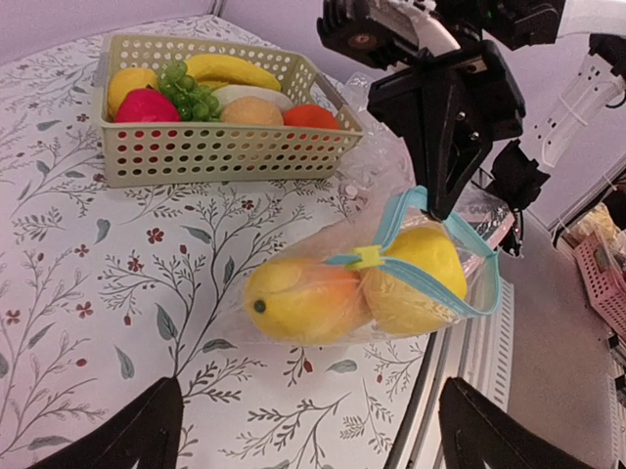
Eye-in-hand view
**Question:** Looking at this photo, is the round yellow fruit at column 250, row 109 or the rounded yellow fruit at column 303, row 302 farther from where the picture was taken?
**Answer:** The round yellow fruit, I'd say.

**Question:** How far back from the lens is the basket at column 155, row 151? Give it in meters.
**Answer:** It's roughly 0.272 m from the lens.

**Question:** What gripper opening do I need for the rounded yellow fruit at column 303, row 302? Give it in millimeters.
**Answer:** I'd put it at 67 mm.

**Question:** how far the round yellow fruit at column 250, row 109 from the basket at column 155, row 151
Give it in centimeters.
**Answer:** 11.0 cm or so.

